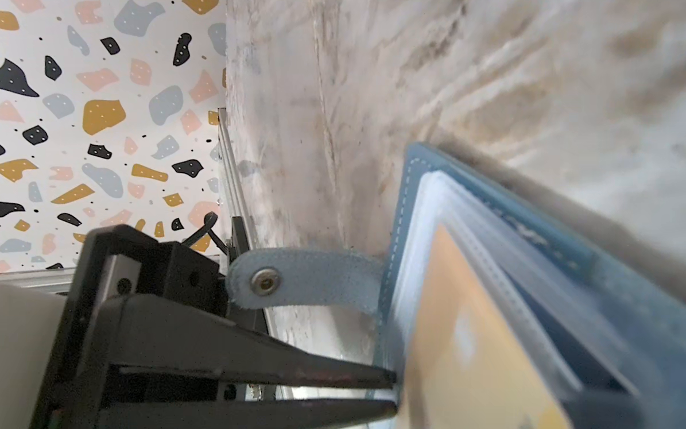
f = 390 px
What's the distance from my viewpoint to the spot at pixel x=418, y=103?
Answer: about 110 mm
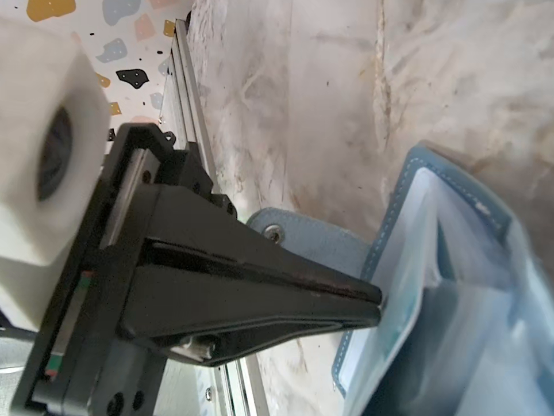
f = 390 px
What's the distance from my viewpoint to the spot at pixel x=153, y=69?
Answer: about 592 mm
